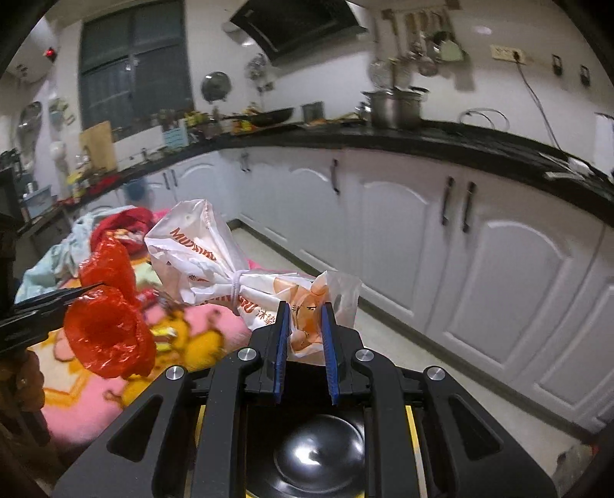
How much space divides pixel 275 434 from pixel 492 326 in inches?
24.26

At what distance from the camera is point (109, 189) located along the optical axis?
113.8 centimetres

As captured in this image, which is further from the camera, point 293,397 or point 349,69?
point 349,69

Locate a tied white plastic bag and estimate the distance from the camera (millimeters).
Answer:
(215,257), 151 millimeters

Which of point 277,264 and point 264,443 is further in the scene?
point 277,264

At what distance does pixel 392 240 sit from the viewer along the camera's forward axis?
697 millimetres

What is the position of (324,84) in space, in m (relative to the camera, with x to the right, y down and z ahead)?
(0.124, -1.067, 1.222)

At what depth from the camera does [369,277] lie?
86.6 centimetres

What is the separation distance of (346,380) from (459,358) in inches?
35.67

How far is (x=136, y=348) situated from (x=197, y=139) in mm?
2191

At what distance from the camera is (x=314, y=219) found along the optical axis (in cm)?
100.2

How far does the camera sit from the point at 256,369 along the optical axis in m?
0.073

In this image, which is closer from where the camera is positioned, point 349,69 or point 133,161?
point 349,69

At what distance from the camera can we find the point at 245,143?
3.961 feet

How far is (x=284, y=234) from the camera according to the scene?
129.7 centimetres

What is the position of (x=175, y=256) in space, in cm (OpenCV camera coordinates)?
(-8.8, 0.3, 14.2)

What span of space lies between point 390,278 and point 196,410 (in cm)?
78.8

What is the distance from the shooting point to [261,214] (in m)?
1.448
